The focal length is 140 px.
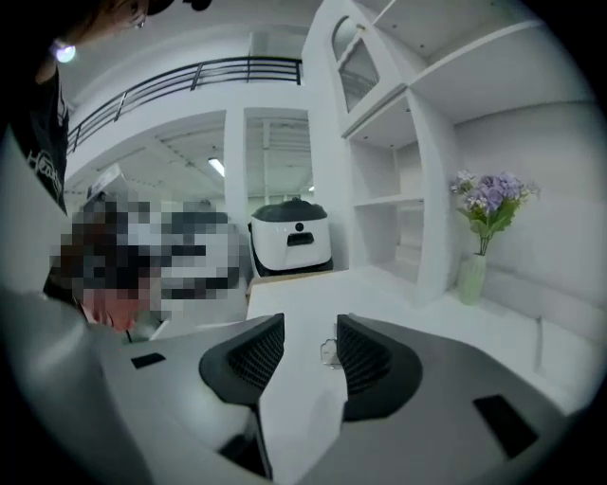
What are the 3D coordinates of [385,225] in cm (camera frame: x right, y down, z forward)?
(32.3, -8.0, 53.1)

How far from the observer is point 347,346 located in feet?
0.27

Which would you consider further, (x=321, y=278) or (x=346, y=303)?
(x=321, y=278)

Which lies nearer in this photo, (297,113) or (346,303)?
(346,303)

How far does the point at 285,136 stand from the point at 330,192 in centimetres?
202.7

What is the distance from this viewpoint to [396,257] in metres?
0.57

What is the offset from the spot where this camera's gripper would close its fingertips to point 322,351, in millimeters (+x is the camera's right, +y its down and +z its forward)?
(35, 121, 94)

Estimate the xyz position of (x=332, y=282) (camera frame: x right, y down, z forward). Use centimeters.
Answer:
(8.6, 12.1, 45.0)

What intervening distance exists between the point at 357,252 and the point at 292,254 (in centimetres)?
44.4

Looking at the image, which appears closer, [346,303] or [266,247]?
[346,303]

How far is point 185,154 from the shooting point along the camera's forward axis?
214.6 centimetres

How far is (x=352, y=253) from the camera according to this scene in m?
0.52

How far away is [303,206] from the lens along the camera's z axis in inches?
34.20

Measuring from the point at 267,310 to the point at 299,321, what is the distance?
0.288ft

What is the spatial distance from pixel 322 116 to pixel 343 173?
0.73m

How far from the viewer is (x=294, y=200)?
0.86 meters

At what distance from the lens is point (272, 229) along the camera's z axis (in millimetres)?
823

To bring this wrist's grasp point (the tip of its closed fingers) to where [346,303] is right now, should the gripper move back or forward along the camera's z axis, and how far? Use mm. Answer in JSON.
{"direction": "forward", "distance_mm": 227}

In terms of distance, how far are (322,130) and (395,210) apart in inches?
45.64

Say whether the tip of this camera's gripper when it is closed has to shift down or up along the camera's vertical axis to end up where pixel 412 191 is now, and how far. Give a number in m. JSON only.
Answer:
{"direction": "up", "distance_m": 0.268}

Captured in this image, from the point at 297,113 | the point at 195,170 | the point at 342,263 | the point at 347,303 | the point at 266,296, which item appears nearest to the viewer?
the point at 347,303

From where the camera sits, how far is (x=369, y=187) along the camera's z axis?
48.4cm

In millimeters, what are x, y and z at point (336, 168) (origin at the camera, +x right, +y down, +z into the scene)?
(243, -620, 1044)

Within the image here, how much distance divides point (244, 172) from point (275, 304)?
1563mm

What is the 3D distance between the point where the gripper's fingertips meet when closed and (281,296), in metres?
0.30

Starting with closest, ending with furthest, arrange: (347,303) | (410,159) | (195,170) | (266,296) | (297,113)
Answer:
(347,303) → (266,296) → (410,159) → (297,113) → (195,170)

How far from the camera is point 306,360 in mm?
187
